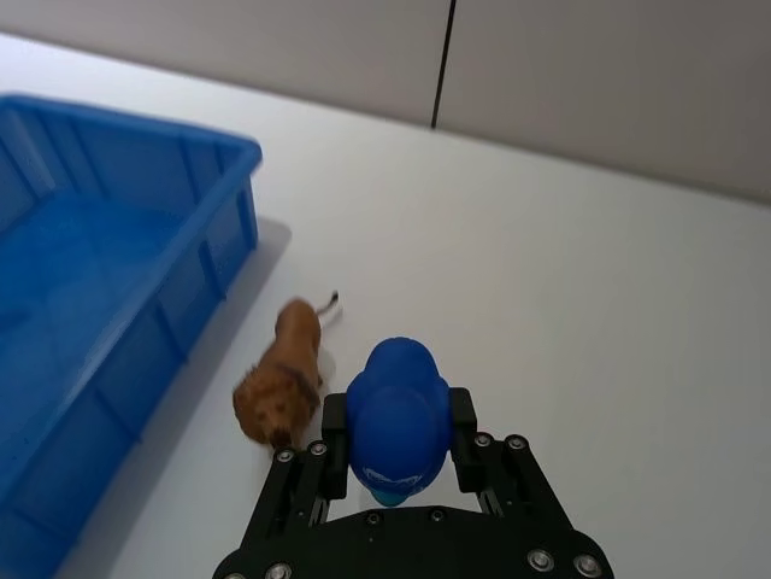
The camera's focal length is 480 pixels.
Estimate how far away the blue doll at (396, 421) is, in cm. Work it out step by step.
Actual size ~ 3.4 cm
Edge pixels: (348, 424), (451, 418)
Size in pixels = sqrt((451 - 348)**2 + (424 - 418)**2) = 103 px
Distance = focal length * actual size / size in pixels = 480 * 3.4 / 103 = 15.8 cm
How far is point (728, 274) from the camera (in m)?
0.343
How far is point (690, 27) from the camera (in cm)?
33.6
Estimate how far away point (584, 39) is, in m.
0.361
